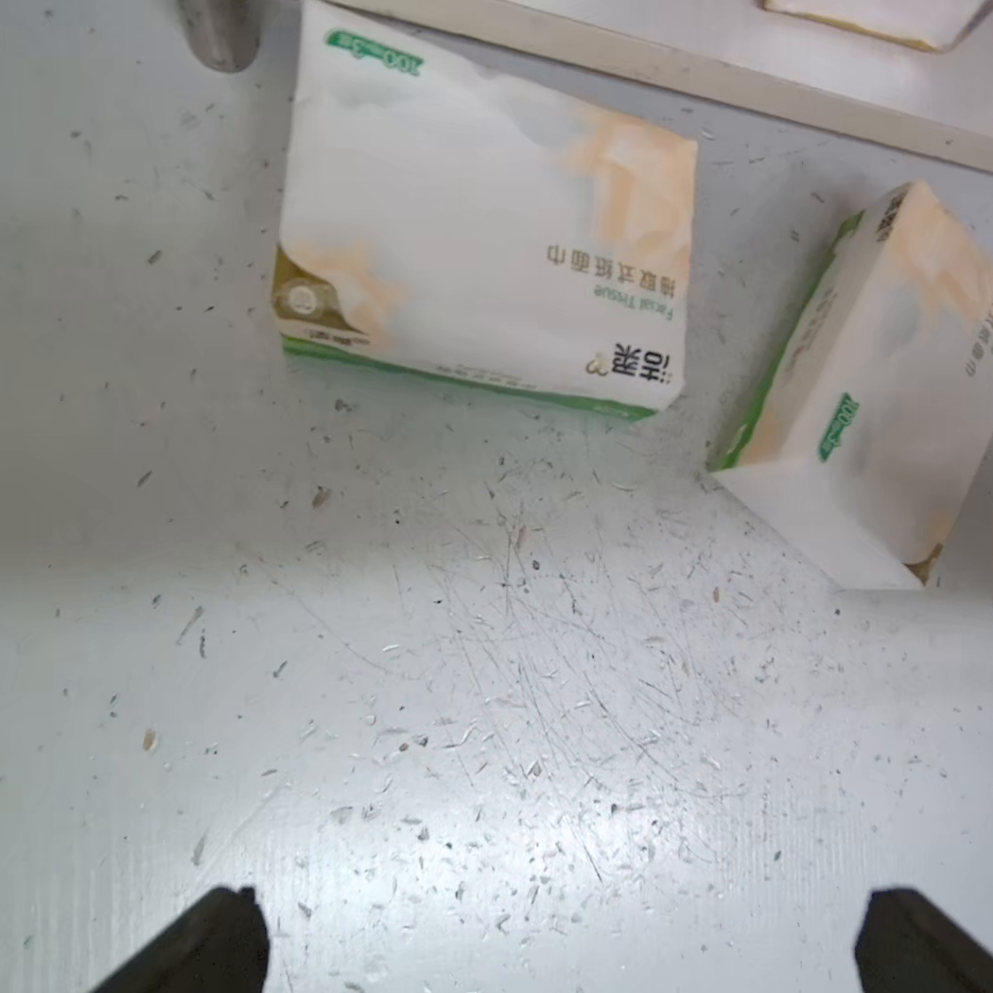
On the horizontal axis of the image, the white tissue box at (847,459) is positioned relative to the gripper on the right.
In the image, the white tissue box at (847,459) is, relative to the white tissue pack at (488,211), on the right.
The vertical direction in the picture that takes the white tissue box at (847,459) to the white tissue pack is up.
